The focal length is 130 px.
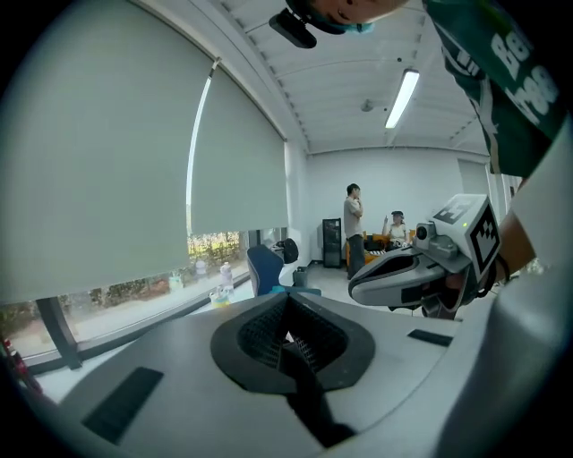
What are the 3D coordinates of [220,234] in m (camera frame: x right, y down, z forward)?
(-0.612, 0.075, 1.180)

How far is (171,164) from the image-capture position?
23.76 inches

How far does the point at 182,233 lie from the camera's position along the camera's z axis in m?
0.691

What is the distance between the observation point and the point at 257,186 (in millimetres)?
1486

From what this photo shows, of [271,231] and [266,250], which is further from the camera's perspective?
[271,231]

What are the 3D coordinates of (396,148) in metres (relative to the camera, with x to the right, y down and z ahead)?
(2.737, -1.975, 2.534)

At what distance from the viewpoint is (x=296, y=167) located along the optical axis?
233.7cm

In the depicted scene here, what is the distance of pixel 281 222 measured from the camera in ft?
6.932

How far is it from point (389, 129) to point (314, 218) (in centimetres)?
266.9

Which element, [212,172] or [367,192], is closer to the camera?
[212,172]

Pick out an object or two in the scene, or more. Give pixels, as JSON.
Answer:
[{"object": "black strap", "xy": [303, 394]}]

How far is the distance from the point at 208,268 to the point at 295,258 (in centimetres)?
133.8

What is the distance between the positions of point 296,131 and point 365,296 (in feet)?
9.167

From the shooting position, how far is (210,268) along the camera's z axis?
1077 millimetres

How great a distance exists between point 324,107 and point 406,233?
271.3 cm

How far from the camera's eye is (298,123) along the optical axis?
218.9cm

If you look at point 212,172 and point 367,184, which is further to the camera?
point 367,184

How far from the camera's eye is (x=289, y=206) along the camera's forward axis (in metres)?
2.401
